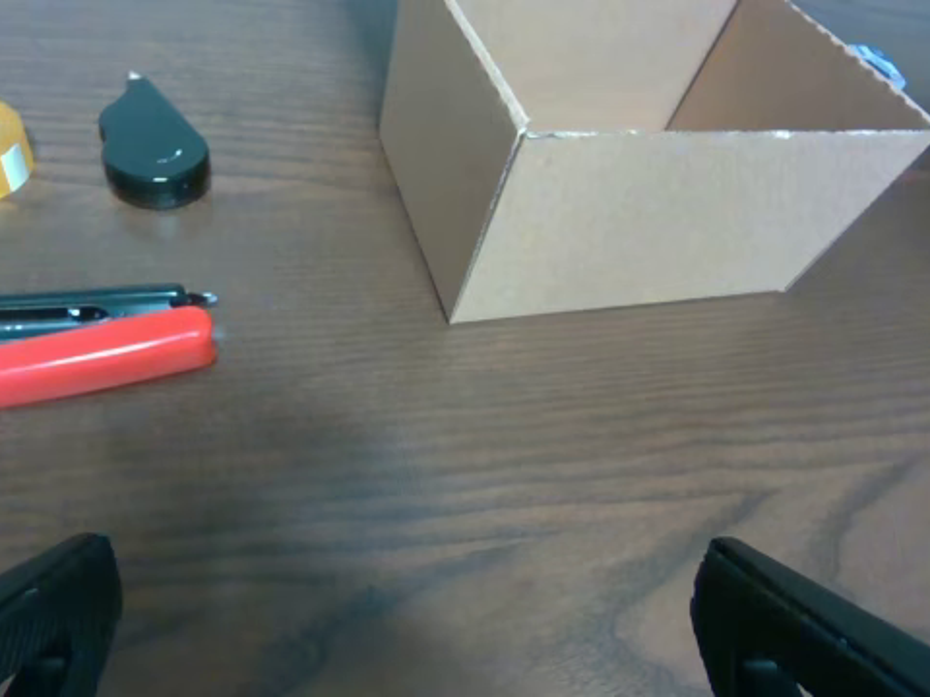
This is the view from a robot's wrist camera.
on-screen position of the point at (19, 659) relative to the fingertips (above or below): Below
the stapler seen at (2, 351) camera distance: 20.6cm
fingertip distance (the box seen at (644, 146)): 17.7cm
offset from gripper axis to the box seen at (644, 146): Right by 8.3cm, up by 4.1cm
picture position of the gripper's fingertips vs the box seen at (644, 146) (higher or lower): Lower
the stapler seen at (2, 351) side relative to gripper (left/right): Left
